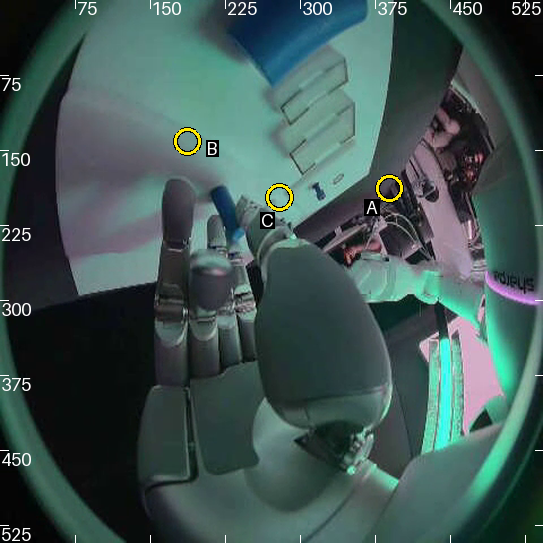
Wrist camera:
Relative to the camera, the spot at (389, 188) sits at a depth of 49 cm.
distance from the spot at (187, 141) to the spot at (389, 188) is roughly 74 cm
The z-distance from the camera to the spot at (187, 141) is 8 cm.
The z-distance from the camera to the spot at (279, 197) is 20 cm.
